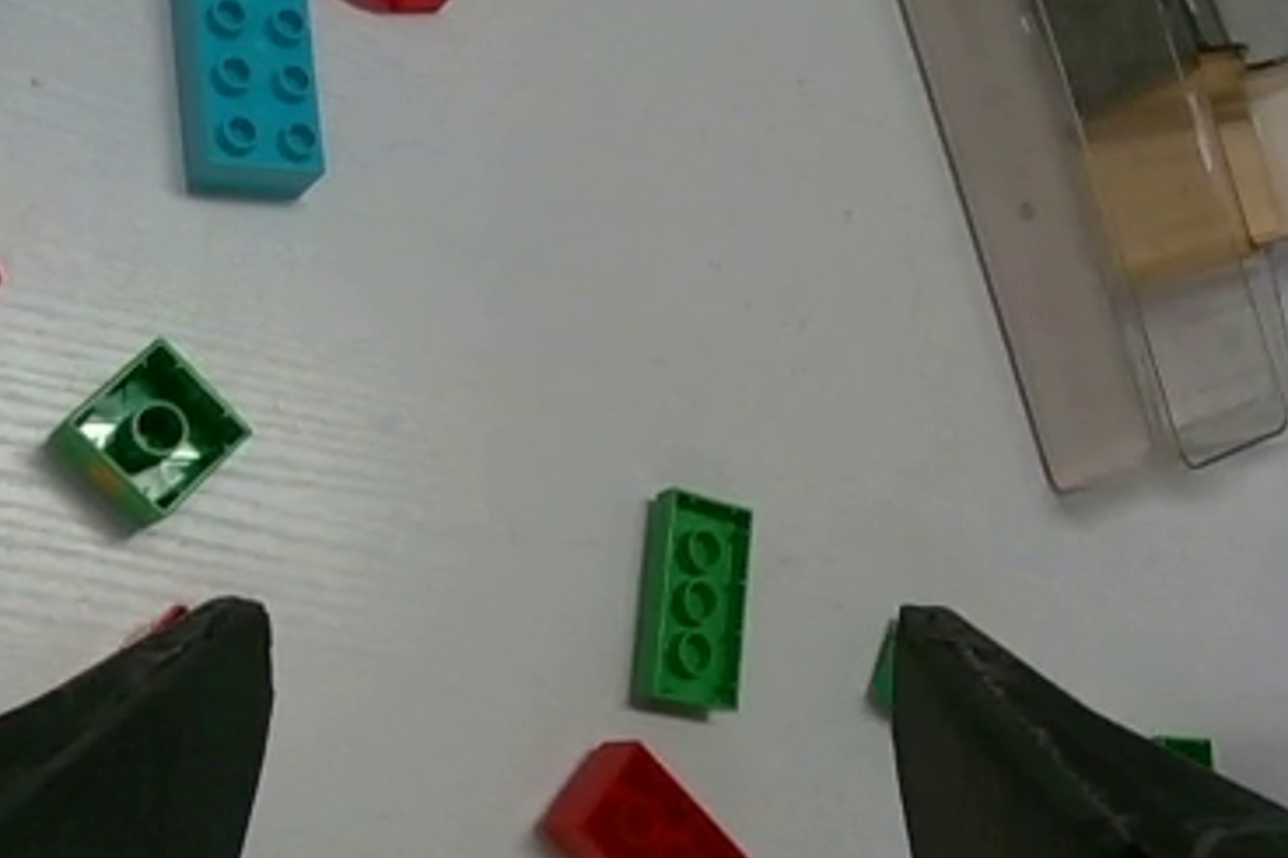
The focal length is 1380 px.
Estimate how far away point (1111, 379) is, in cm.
57.2
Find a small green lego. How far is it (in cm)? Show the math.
Position in the image: (701, 537)
Opposite edges: (684, 708), (702, 498)
Size in pixels = sqrt((702 - 684)^2 + (708 - 498)^2) = 211 px
True size: about 6.5 cm
Distance = focal length * true size / size in pixels = 1380 * 6.5 / 211 = 42.5 cm
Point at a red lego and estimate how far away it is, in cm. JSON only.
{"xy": [624, 817], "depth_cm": 37.8}
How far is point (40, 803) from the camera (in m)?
0.093
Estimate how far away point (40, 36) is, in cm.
34.6
